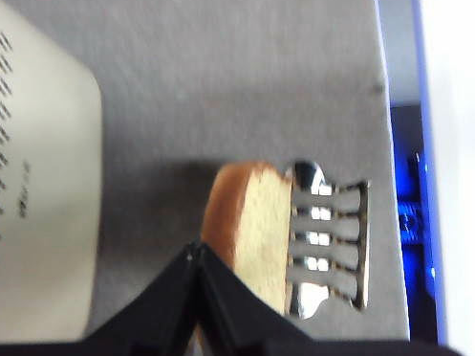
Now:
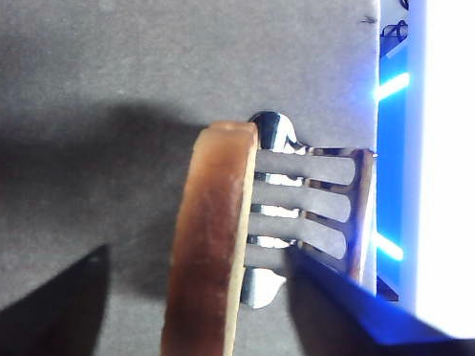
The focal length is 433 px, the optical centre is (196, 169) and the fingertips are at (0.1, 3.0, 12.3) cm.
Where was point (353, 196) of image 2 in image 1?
[361, 218]
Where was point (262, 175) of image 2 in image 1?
[306, 212]
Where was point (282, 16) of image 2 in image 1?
[308, 93]
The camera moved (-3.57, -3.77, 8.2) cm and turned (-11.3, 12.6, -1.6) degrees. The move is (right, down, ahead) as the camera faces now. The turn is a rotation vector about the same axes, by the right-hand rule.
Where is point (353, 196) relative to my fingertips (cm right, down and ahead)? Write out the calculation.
Same point in image 1: (361, 218)
Lens distortion: small
Without the rotation = (361, 218) rotated by (11.3, -12.6, 1.6) degrees = (258, 135)
Parallax in x = 258 - 353 = -95 px
Pixels from centre = 258 - 196 = 62 px
Depth = (focal length * move right - pixels from centre * move ahead) / parallax = (433 * (-3.57) - 62 * 8.2) / (-95) = (-1545.81 - 508.4) / (-95) = -2054.21 / (-95) = 21.6 cm
Right of the camera = (x - centre x) * depth / focal length = (353 - 196) * 21.6 / 433 = 7.8 cm
Down from the camera = (y - centre y) * depth / focal length = (196 - 169) * 21.6 / 433 = 1.3 cm
From the fingertips = (right, down, depth) - fingertips = (7.8, 1.3, 21.6) - (0.1, 3.0, 12.3) = (7.7, -1.7, 9.3) cm
If I closed now, would that point be between the fingertips? no
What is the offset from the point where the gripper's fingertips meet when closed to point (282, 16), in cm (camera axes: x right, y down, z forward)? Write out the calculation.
Same point in image 1: (308, 93)
Lens distortion: small
Without the rotation = (308, 93) rotated by (11.3, -12.6, 1.6) degrees = (217, 6)
Parallax in x = 217 - 282 = -65 px
Pixels from centre = 217 - 196 = 21 px
Depth = (focal length * move right - pixels from centre * move ahead) / parallax = (433 * (-3.57) - 21 * 8.2) / (-65) = (-1545.81 - 172.2) / (-65) = -1718.01 / (-65) = 26.4 cm
Right of the camera = (x - centre x) * depth / focal length = (282 - 196) * 26.4 / 433 = 5.2 cm
Down from the camera = (y - centre y) * depth / focal length = (16 - 169) * 26.4 / 433 = -9.3 cm
From the fingertips = (right, down, depth) - fingertips = (5.2, -9.3, 26.4) - (0.1, 3.0, 12.3) = (5.1, -12.3, 14.1) cm
If I closed now, would that point be between the fingertips? no
